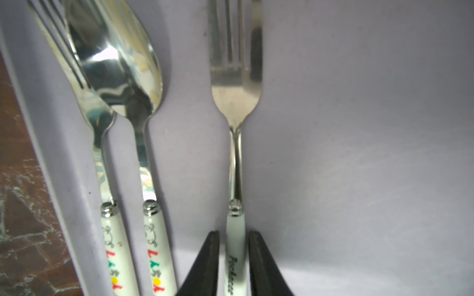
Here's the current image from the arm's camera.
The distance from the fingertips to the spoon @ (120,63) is 9.9 centimeters.
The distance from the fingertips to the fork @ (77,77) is 11.6 centimeters.
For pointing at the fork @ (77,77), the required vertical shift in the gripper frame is up.
